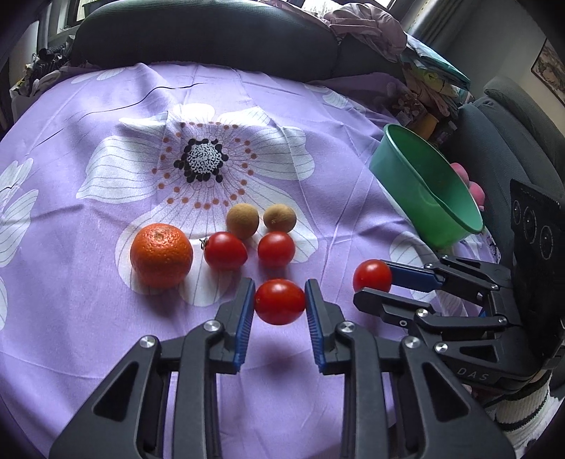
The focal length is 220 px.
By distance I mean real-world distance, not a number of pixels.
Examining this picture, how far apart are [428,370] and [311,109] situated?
413 millimetres

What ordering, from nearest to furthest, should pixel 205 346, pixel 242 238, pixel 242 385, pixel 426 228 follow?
pixel 205 346 < pixel 242 385 < pixel 242 238 < pixel 426 228

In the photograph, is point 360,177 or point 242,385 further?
point 360,177

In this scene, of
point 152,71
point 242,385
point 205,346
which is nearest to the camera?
point 205,346

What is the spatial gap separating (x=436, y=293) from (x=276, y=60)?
1.933 feet

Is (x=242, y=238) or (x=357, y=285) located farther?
(x=242, y=238)

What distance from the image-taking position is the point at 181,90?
26.5 centimetres

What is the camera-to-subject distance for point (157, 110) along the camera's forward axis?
205 millimetres

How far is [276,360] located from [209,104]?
0.30 metres

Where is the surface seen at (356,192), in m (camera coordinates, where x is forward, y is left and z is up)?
(0.217, -0.077, 0.038)

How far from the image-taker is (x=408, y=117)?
0.52 metres

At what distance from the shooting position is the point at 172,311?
11.9 centimetres

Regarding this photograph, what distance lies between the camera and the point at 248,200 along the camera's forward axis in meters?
0.19

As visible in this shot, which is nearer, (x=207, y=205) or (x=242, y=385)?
(x=242, y=385)

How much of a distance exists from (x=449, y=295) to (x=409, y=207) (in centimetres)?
11.5

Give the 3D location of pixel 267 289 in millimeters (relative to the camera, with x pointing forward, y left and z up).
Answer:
(108, 8, -31)

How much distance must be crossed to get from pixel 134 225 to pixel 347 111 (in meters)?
0.46

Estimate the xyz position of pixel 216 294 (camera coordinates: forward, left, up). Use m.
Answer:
(0.140, 0.046, -0.045)

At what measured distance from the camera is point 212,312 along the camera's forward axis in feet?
0.43

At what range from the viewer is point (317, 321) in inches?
3.27

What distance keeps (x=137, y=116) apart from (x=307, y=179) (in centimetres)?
22.7

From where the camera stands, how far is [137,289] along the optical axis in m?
0.11

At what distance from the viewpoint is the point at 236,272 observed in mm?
155
